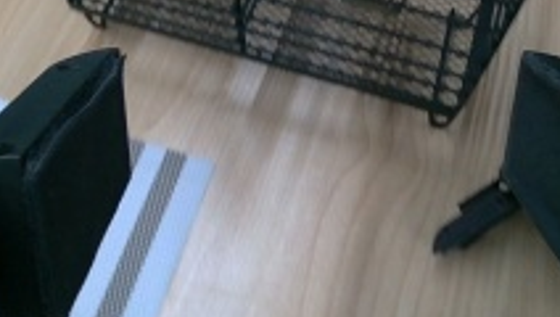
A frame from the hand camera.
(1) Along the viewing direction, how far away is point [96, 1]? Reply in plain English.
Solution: It's roughly 31.4 centimetres from the lens.
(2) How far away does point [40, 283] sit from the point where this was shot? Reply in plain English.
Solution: I'd estimate 7.4 centimetres.
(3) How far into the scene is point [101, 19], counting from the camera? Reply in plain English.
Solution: I'd estimate 31.3 centimetres.
